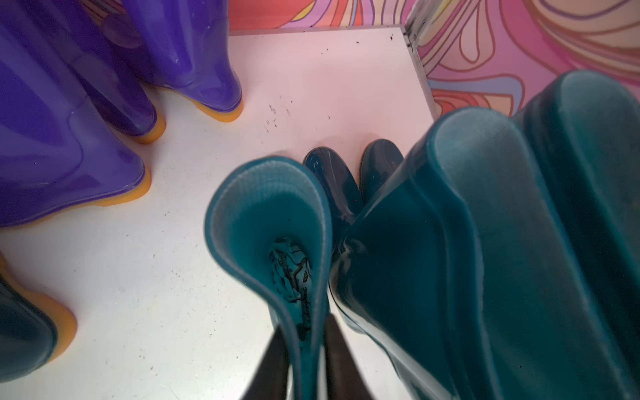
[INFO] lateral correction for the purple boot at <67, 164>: 26 cm to the left.
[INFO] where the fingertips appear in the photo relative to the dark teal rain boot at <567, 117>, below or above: Below.
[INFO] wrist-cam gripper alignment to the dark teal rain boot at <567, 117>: 11 cm to the right, 7 cm up.
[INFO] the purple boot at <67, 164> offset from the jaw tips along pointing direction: 17 cm.
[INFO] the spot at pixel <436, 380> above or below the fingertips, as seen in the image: Below.
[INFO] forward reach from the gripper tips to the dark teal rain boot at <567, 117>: 4 cm.
